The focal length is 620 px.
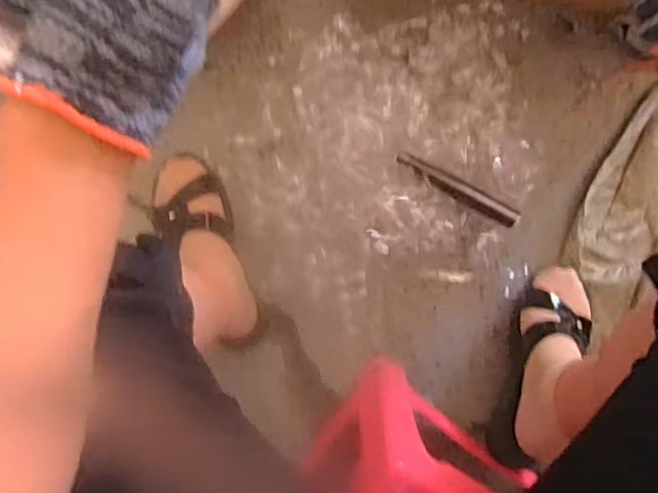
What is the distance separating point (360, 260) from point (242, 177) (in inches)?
6.83

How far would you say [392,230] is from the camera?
2.284 feet

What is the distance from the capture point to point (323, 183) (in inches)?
27.05

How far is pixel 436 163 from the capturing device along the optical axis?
67.5 centimetres

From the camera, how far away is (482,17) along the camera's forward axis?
0.72m

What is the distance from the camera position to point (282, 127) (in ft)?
2.41

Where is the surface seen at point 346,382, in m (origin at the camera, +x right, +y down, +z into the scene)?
(0.021, 0.166, 0.751)

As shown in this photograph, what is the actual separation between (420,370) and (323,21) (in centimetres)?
43.9

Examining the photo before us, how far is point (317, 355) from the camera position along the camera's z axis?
75.2cm

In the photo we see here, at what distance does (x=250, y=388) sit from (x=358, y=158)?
30.6 cm

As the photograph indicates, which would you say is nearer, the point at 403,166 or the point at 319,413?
the point at 403,166

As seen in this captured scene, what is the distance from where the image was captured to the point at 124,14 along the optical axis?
210 mm

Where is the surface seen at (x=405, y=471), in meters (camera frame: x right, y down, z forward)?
(0.063, 0.186, 0.510)

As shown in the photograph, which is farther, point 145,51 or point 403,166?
point 403,166

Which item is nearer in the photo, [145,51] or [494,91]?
[145,51]

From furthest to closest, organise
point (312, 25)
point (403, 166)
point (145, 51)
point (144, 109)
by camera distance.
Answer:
point (312, 25) > point (403, 166) > point (144, 109) > point (145, 51)

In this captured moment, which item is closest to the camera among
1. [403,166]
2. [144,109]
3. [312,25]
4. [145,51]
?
[145,51]

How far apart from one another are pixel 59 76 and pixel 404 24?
55.5 centimetres

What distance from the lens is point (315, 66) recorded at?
2.289 ft

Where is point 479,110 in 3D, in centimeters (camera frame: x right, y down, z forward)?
(16.9, -15.3, 69.2)

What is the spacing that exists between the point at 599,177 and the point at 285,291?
0.40 m

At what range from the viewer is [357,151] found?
0.67 metres

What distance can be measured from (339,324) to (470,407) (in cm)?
19.1
